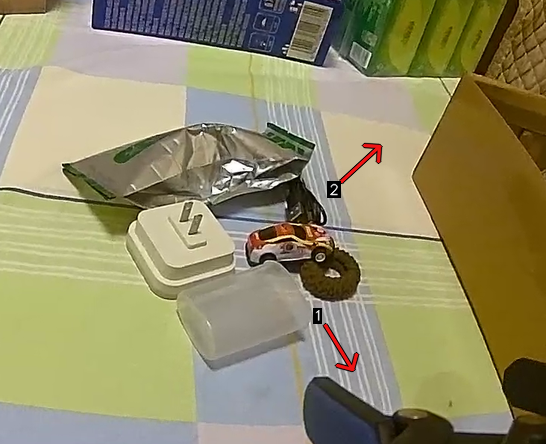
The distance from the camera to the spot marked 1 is 37.3 centimeters.
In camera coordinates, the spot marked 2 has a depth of 58.5 centimeters.
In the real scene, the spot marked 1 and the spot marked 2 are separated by 28.3 centimeters, point to point.
